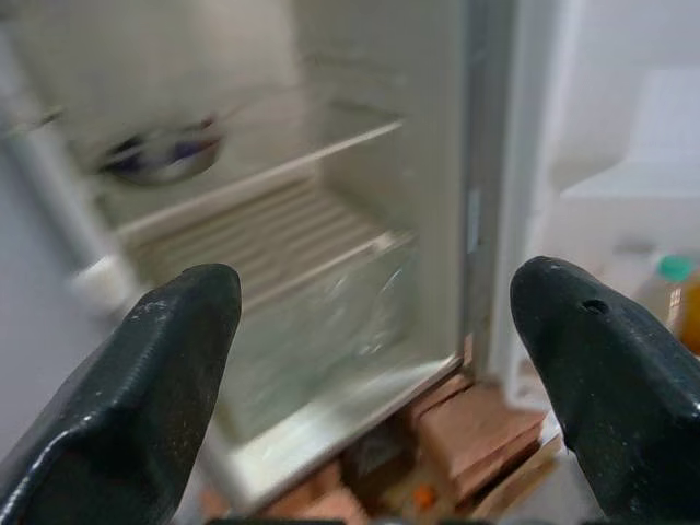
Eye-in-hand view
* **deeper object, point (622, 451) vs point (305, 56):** Point (305, 56)
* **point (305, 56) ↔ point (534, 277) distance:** 0.682m
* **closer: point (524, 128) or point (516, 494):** Point (524, 128)
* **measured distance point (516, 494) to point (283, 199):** 0.649m
